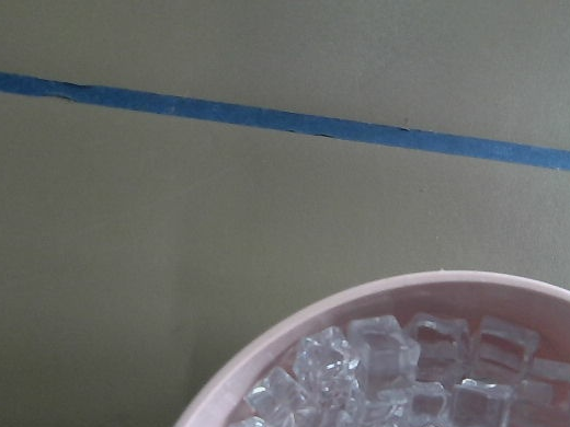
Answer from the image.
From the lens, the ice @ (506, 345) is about 20 cm away.
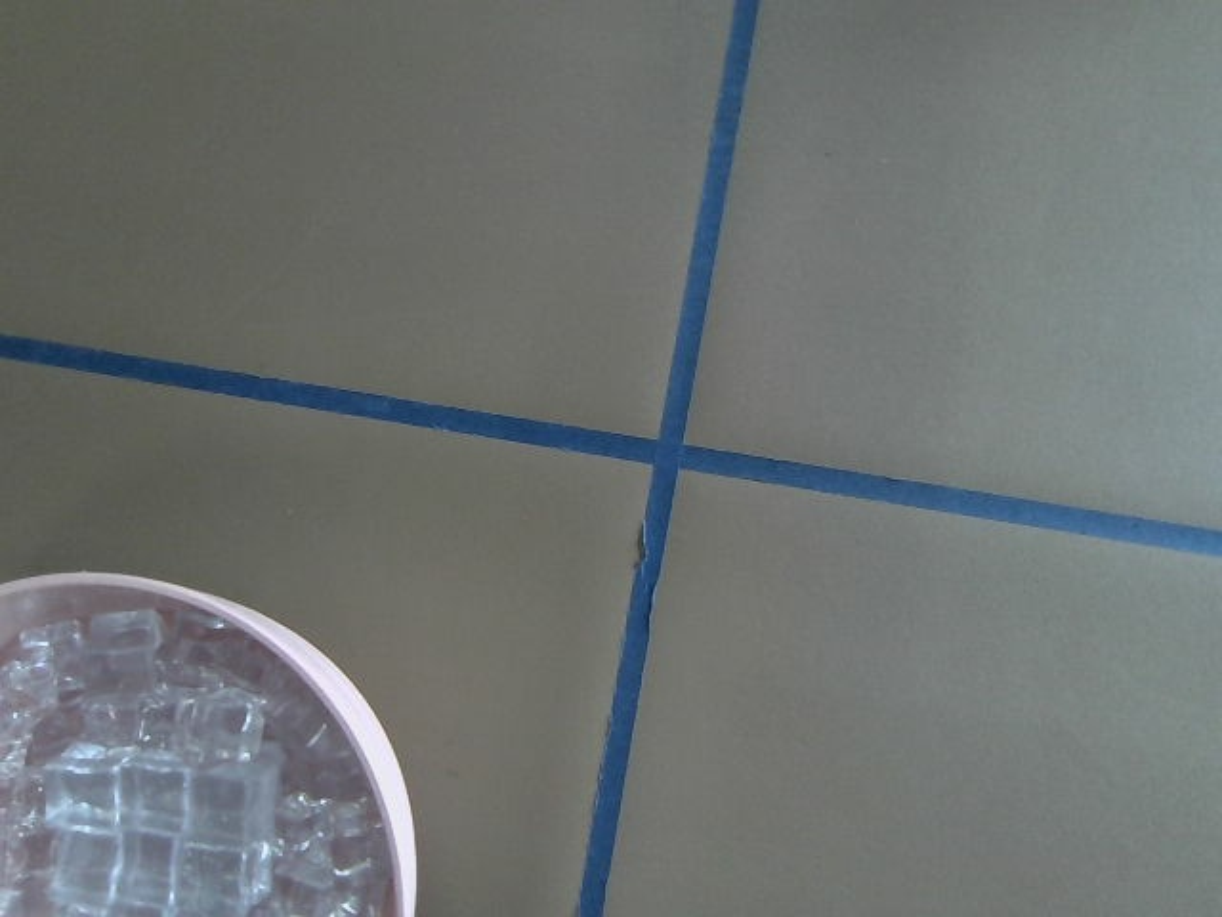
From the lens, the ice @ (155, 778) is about 30 cm away.
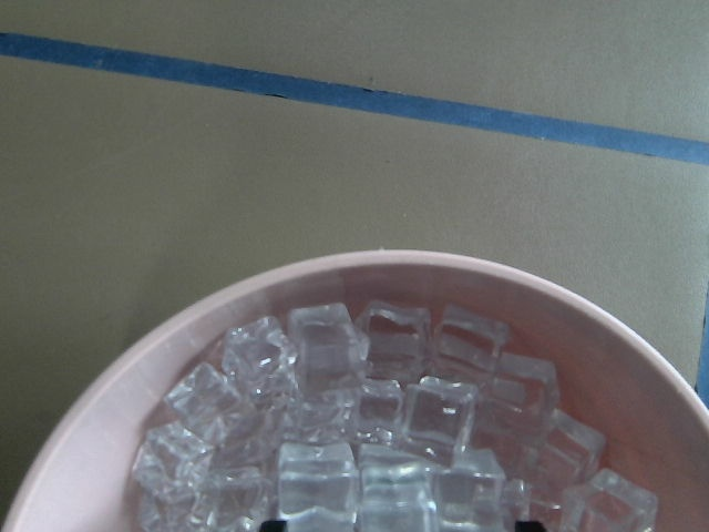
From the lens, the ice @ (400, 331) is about 18 cm away.
